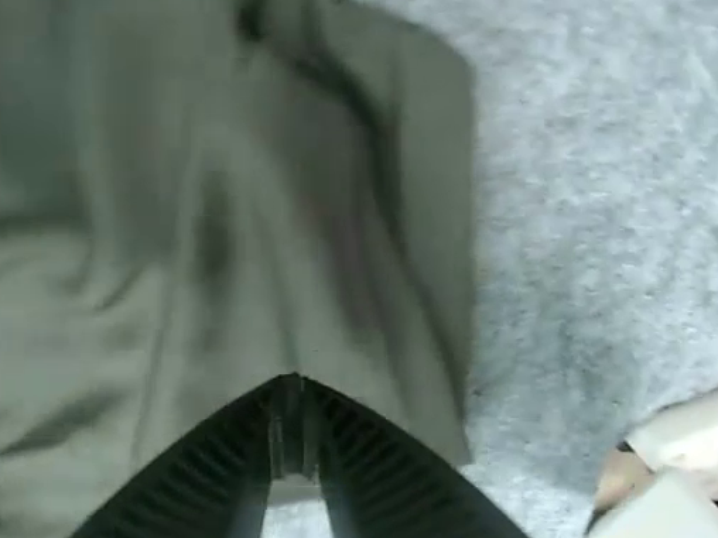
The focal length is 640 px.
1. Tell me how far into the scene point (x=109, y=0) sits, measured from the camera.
13.2 centimetres
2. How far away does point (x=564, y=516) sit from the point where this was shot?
22.1 centimetres
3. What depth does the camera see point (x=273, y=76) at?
14.4 centimetres
